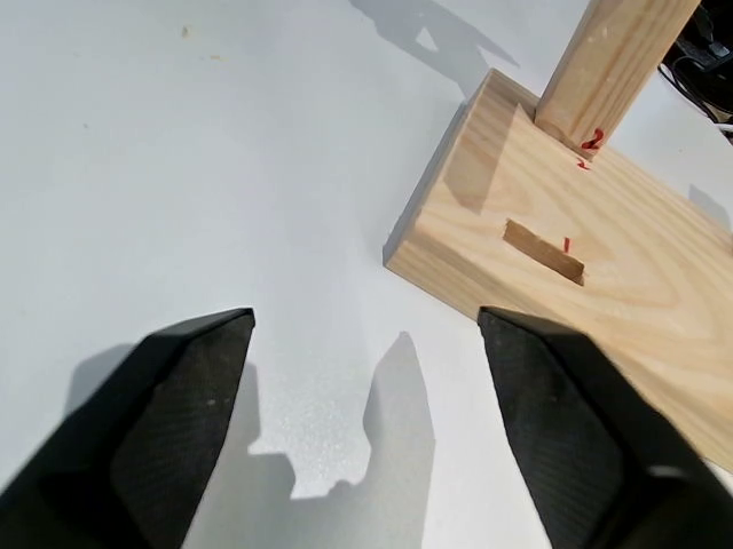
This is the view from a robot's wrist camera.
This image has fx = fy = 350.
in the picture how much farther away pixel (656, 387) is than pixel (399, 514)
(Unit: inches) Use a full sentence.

Taking pixel (399, 514) as the reference, pixel (656, 387) is farther away by 1.0 inches.

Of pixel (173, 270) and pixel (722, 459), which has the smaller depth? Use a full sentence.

When pixel (173, 270) and pixel (722, 459) are compared by distance to the camera, the closer is pixel (173, 270).

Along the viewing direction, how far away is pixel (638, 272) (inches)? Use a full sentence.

The range from the camera to pixel (638, 272) is 6.0 inches.

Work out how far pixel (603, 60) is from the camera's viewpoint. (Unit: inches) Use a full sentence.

Looking through the camera, pixel (603, 60) is about 5.9 inches away.

